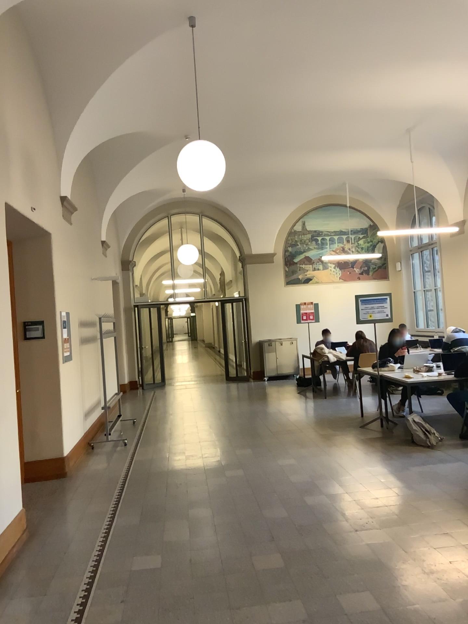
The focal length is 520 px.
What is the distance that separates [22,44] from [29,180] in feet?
4.38

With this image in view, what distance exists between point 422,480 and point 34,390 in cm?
367

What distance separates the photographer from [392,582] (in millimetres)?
3006

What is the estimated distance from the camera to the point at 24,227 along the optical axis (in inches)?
188

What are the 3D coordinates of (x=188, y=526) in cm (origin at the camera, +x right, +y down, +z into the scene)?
(-35, 170, 399)

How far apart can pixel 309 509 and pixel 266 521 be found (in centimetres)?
41

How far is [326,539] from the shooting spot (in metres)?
3.61

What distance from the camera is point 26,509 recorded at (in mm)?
4469

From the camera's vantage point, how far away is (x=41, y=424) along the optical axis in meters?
4.99

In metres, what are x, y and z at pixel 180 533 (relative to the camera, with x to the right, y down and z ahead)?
(-0.39, 1.70, 3.86)

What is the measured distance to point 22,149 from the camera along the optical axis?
4.59 metres

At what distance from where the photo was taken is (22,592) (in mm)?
3164

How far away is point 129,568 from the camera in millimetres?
3381

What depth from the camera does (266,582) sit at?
122 inches

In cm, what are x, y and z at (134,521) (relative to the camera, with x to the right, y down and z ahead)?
(-79, 172, 413)
